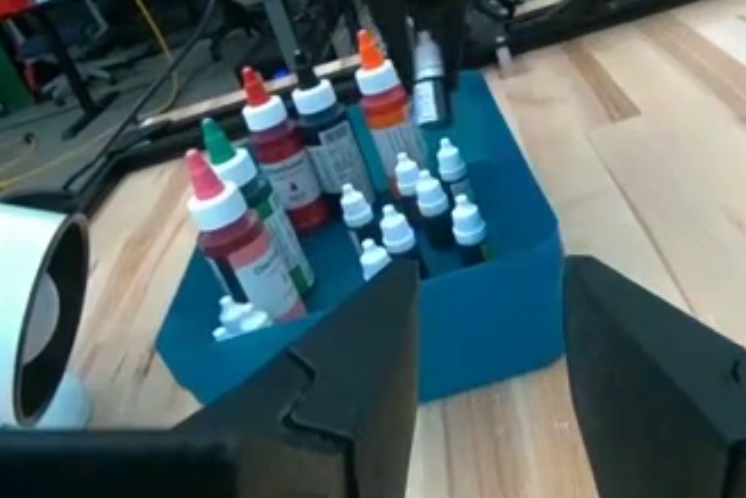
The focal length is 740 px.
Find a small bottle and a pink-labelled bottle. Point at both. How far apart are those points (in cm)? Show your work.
Small bottle: pixel (471, 230), depth ≈ 39.7 cm
Pink-labelled bottle: pixel (233, 237), depth ≈ 36.9 cm
Offset in the image plane ≈ 12.1 cm
Depth offset = 39.7 − 36.9 = 2.8 cm
Straight-line distance = √(offset in the image plane² + depth offset²) = √(12.1² + 2.8²) = 12.4 cm
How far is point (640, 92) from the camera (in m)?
0.577
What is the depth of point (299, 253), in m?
0.447
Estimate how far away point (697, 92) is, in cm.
54.6
